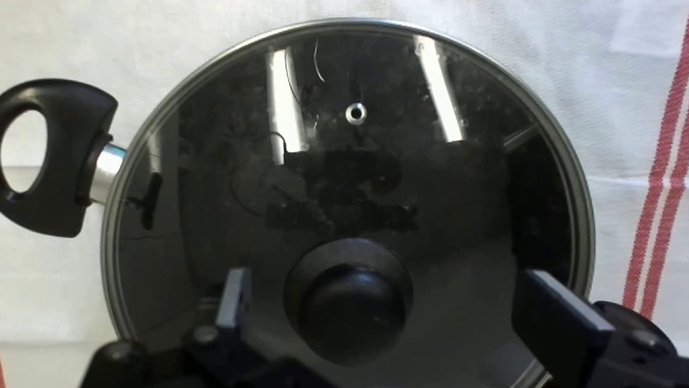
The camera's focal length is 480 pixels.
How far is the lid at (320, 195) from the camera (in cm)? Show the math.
Real span ≈ 23.9 cm
Endpoints: (128, 152), (591, 258)
Span in pixels = √((591 - 128)² + (258 - 152)²) = 475 px
Distance from the camera = focal length · real span / span in pixels = 480 · 23.9 / 475 = 24.2 cm
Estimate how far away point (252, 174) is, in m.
0.234
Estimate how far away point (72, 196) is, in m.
0.268
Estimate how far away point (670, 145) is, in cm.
33.0
